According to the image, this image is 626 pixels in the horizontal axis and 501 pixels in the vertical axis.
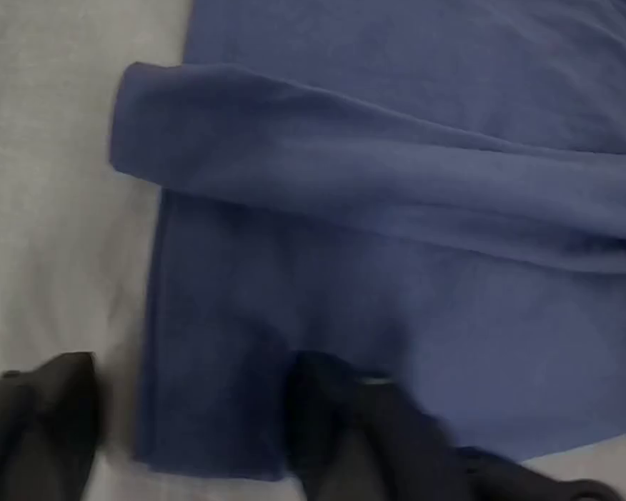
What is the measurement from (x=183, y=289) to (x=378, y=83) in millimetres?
127

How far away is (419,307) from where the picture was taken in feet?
0.576

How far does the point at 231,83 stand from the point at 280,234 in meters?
0.063

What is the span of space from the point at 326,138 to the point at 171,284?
0.088 m

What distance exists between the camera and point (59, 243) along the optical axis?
4.82 inches

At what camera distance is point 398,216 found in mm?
178

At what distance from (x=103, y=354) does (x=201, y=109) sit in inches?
3.86

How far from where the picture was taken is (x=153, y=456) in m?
0.132

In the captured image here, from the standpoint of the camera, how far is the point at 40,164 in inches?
4.97

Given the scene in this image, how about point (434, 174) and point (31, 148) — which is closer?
point (31, 148)

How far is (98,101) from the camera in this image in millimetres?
138

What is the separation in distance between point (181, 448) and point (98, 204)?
0.315 feet

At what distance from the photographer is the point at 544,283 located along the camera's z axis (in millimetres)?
197

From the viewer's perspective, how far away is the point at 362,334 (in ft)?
0.547

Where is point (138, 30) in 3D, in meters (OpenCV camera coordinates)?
(-0.074, -0.098, 0.150)

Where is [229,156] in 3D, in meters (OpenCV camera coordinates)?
(-0.033, -0.038, 0.157)

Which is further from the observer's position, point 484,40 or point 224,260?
point 484,40

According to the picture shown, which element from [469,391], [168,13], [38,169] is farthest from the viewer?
[469,391]

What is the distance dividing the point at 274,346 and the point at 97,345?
6.4 centimetres

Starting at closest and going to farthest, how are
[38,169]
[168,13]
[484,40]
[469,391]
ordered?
1. [38,169]
2. [168,13]
3. [469,391]
4. [484,40]

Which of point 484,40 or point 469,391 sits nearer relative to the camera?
point 469,391

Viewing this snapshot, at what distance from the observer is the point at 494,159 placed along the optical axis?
0.187m

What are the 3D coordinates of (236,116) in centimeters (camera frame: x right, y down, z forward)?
(-2.9, -5.3, 15.3)
